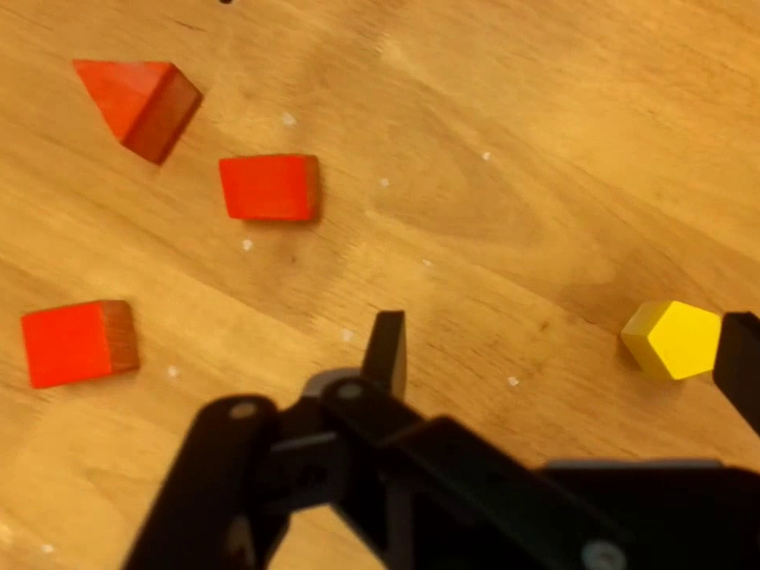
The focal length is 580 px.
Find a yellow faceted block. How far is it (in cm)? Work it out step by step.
Position in the image: (670, 335)
Opposite edges: (661, 377), (676, 301)
Span in the image = sqrt((676 - 661)^2 + (377 - 301)^2) = 77 px
Real span ≈ 4.1 cm
Distance from the camera = focal length * real span / span in the image = 580 * 4.1 / 77 = 30.9 cm
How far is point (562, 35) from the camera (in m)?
0.35
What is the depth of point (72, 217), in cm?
32.5
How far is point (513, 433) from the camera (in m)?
0.33
